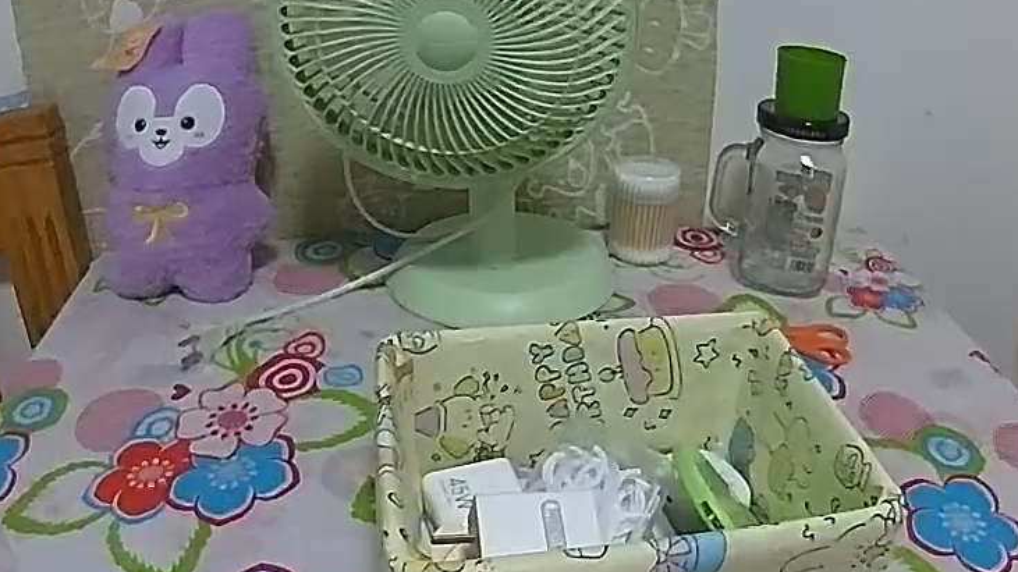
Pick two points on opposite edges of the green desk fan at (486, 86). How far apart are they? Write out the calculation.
True span ~ 20.0 cm
Opposite edges: (280, 70), (610, 97)
Apparent span = sqrt((610 - 280)**2 + (97 - 70)**2) = 331 px
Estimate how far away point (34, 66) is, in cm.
65.3
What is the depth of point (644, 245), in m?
0.675
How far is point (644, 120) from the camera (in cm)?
70.0
